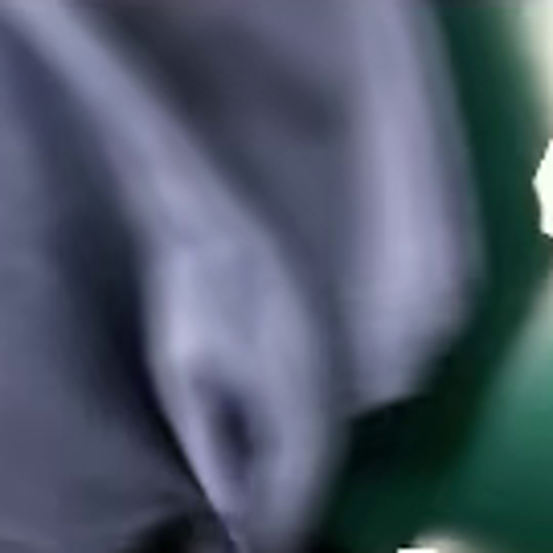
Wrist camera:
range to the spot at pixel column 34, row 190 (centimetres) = 14.3
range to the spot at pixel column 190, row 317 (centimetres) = 13.6
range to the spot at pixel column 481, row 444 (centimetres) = 14.1
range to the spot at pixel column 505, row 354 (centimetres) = 13.5
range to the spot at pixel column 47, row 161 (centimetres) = 14.1
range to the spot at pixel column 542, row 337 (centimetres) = 13.2
